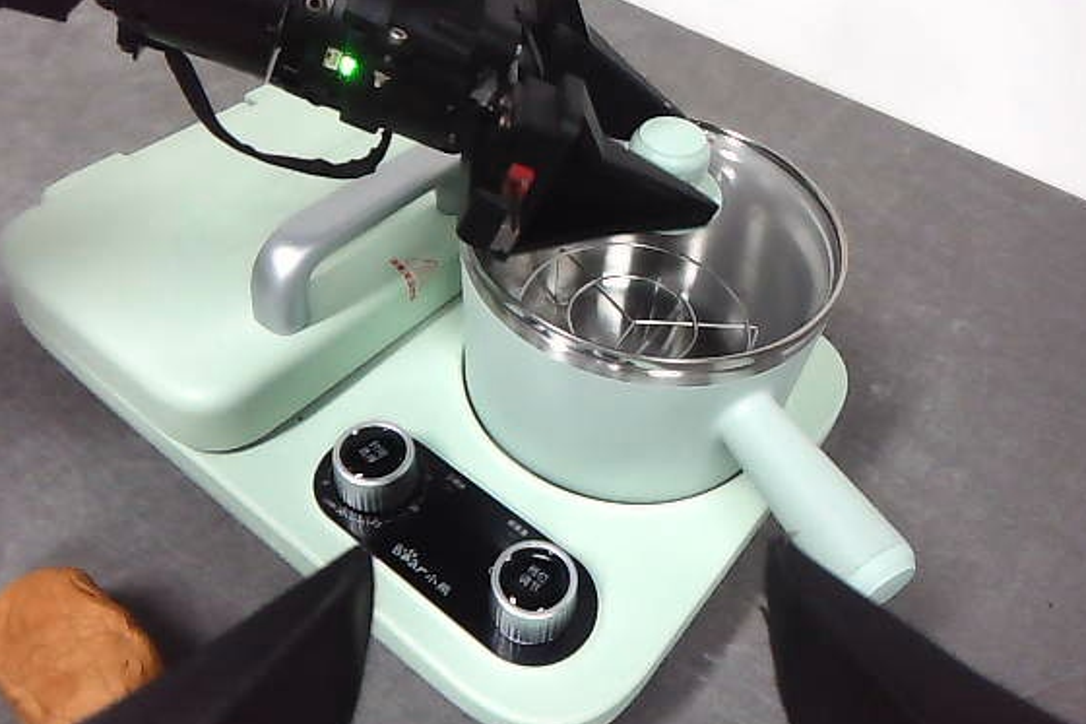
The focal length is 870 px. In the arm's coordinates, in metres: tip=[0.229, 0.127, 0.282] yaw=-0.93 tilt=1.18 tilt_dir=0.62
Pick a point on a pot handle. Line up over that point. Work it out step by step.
Pot handle: pixel (827, 515)
Going straight down, the gripper lands: below the image
Error right in the image ≈ 0.096 m
Error up in the image ≈ 0.114 m
Image right, in the arm's axes = (cos(yaw), sin(yaw)) = (cos(-0.93), sin(-0.93)) = (0.598, -0.802)
Image up, in the arm's axes = (-sin(yaw), cos(yaw)) = (0.802, 0.598)
Move = error right × image right + error up × image up = 0.096 × (0.598, -0.802) + 0.114 × (0.802, 0.598) = (0.149, -0.009) m
Target = tip + move = (0.229, 0.127) + (0.149, -0.009) = (0.378, 0.118) m
Length of the move = √(0.149² + (-0.009)²) = 0.149 m
Lined up before moving (within 0.02 m)? 0.149 ≥ 0.02, so no
